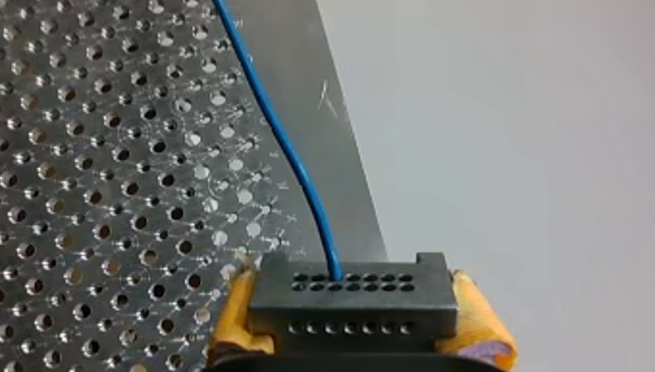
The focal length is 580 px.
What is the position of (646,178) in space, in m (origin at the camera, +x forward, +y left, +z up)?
(0.385, -0.213, 0.005)

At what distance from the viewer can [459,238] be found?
0.364 m

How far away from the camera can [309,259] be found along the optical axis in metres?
0.336

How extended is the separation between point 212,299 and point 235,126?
3.96 inches

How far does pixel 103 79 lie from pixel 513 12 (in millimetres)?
259

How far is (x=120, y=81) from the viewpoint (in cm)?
33.6

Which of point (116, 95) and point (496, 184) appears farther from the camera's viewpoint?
point (496, 184)

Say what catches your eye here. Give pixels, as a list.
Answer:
- black connector (353, 292)

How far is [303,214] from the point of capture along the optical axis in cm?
33.9

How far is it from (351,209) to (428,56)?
0.112 m

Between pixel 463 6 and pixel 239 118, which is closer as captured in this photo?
pixel 239 118

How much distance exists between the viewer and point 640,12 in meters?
0.398

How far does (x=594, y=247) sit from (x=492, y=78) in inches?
5.10

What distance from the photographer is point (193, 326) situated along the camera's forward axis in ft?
1.054

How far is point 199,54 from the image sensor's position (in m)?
0.344

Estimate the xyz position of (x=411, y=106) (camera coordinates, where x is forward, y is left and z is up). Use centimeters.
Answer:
(36.7, -5.3, 5.0)

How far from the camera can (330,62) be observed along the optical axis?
13.94 inches
